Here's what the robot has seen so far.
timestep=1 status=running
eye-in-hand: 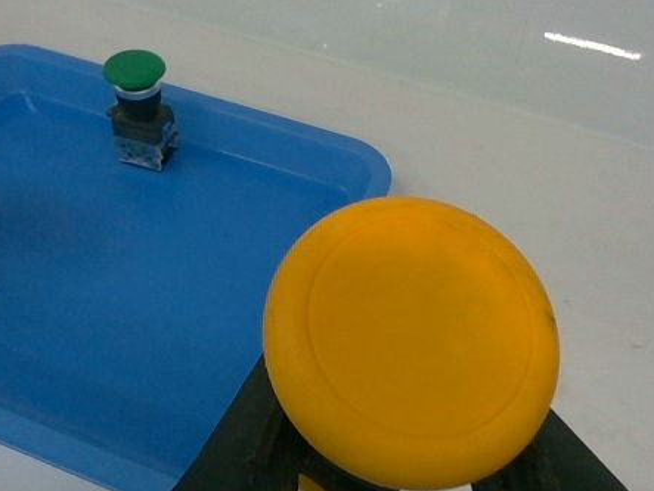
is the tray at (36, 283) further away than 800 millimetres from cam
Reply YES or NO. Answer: NO.
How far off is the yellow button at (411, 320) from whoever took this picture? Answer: 72 millimetres.
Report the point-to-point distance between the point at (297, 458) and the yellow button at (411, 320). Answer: 26 millimetres.
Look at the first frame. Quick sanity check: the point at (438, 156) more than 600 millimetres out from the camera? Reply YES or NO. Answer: NO.
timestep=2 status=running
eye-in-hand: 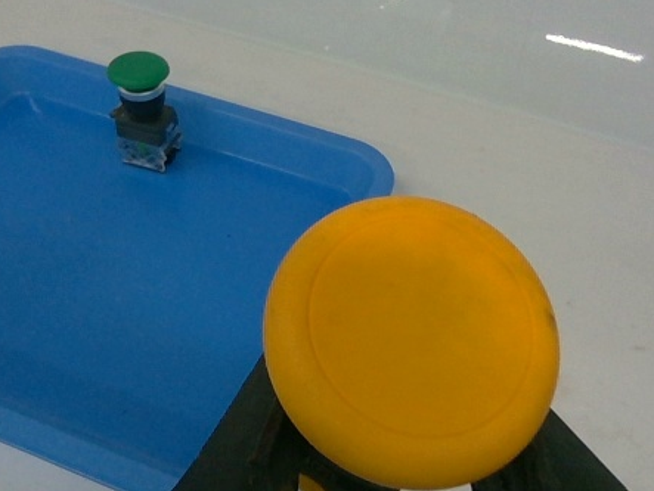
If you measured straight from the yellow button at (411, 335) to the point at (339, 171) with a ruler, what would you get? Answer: 347 millimetres.
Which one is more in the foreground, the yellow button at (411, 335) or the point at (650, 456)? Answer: The yellow button at (411, 335).
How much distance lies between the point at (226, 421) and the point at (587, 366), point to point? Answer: 330 millimetres.
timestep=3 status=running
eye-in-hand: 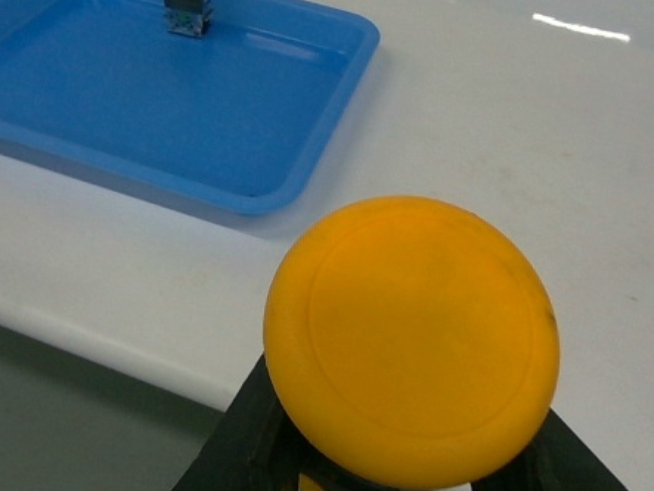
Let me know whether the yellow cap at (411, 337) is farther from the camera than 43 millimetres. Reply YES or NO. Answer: YES.
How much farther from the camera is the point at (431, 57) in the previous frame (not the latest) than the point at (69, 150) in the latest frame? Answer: 146 millimetres.
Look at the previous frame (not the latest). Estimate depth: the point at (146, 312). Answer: 340 millimetres.
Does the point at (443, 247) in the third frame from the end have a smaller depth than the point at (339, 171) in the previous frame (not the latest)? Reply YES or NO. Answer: YES.
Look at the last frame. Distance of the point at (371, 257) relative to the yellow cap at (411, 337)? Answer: 11 millimetres.
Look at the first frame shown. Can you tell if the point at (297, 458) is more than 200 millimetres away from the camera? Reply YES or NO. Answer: NO.
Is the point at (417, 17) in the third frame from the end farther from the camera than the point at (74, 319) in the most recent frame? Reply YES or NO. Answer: YES.
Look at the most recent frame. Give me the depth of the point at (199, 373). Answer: 323 millimetres.
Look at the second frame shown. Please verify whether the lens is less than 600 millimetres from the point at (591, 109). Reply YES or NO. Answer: YES.
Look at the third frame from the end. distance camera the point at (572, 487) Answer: 67 millimetres.
